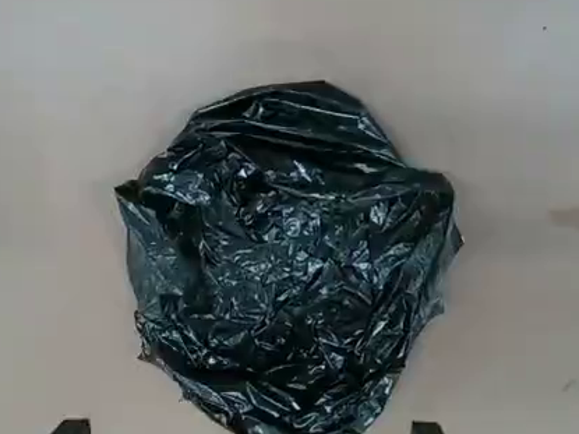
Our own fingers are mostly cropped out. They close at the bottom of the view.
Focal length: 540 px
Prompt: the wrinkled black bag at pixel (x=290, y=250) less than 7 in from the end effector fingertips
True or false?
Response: False

